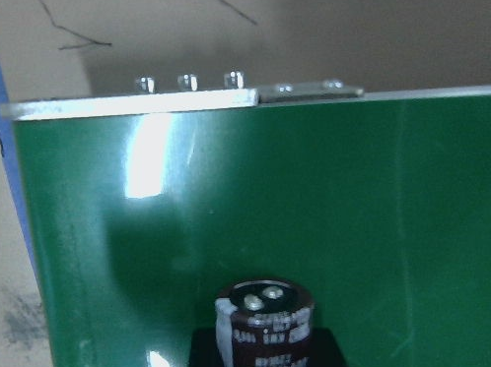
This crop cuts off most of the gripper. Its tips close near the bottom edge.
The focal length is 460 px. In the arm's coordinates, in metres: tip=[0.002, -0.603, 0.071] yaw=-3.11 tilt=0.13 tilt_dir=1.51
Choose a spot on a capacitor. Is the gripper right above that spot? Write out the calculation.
Capacitor: pixel (269, 346)
Where the gripper would land: (260, 356)
Offset right in the image ~ 0.001 m
Offset up in the image ~ 0.019 m
Image right, in the arm's axes = (cos(yaw), sin(yaw)) = (cos(-3.11), sin(-3.11)) = (-1.000, -0.032)
Image up, in the arm's axes = (-sin(yaw), cos(yaw)) = (0.032, -1.000)
Move = offset right * image right + offset up * image up = 0.001 * (-1.000, -0.032) + 0.019 * (0.032, -1.000) = (0.000, -0.019) m
Target = tip + move = (0.002, -0.603) + (0.000, -0.019) = (0.002, -0.622) m
Distance to move = sqrt(0.000**2 + (-0.019)**2) = 0.019 m
Lined up (within 0.02 m)? 0.019 < 0.02, so yes
